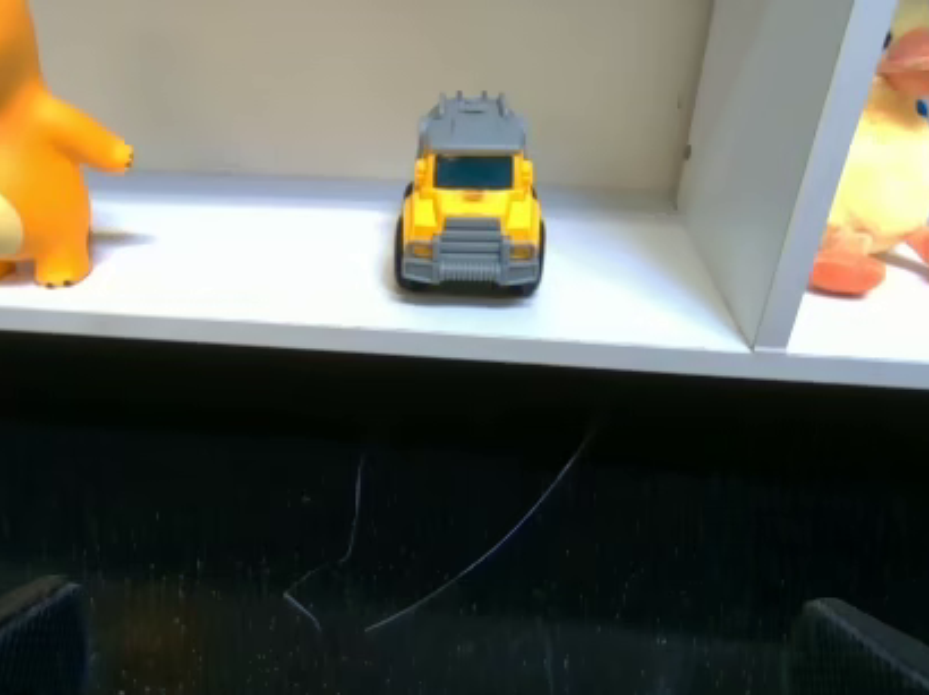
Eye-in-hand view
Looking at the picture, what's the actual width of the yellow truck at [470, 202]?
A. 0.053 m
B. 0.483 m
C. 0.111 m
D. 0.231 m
A

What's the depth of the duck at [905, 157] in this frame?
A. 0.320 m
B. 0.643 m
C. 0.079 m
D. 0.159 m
A

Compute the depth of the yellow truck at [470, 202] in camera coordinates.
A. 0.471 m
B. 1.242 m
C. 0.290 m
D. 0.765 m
C

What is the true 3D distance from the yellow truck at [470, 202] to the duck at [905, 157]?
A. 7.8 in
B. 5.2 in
A

